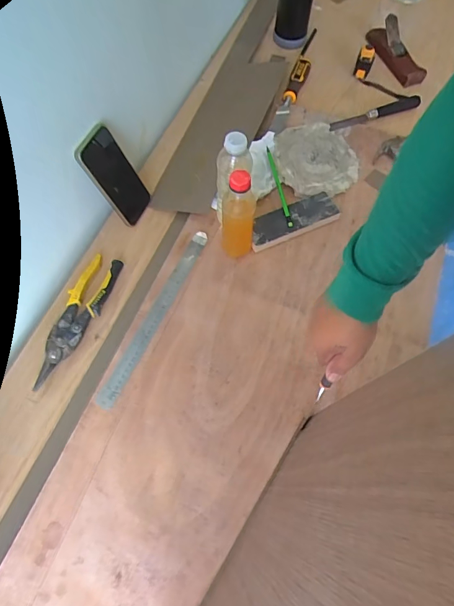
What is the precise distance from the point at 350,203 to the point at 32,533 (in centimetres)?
73.9

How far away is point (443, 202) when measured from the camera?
359 millimetres

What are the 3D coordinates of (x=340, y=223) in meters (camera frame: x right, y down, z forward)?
(0.213, -0.148, 0.744)

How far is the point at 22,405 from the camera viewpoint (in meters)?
0.602

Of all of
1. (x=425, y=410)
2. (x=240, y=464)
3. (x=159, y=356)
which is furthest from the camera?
(x=159, y=356)

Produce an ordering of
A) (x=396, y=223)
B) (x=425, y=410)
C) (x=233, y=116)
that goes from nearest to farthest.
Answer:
(x=425, y=410) < (x=396, y=223) < (x=233, y=116)

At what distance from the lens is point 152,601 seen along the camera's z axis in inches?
19.57

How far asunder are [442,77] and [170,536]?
3.608 feet

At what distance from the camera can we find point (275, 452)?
0.576m

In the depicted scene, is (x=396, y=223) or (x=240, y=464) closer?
(x=396, y=223)

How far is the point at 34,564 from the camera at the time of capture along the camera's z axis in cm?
50.9

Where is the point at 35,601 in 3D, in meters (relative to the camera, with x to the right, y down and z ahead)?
(-0.238, 0.371, 0.493)

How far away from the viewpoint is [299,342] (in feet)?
2.109

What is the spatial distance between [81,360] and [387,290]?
473 mm

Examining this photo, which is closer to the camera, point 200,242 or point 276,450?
point 276,450

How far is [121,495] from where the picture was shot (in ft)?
1.779

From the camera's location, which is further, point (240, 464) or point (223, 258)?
point (223, 258)

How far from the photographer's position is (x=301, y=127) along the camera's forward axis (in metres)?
0.848

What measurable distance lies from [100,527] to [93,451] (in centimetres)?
9.9

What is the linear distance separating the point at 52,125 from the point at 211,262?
4.768 ft

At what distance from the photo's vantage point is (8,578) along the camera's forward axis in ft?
1.643

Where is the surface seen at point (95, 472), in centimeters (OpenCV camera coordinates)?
(-18.4, 23.8, 55.8)

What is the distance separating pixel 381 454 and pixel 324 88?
0.927 metres
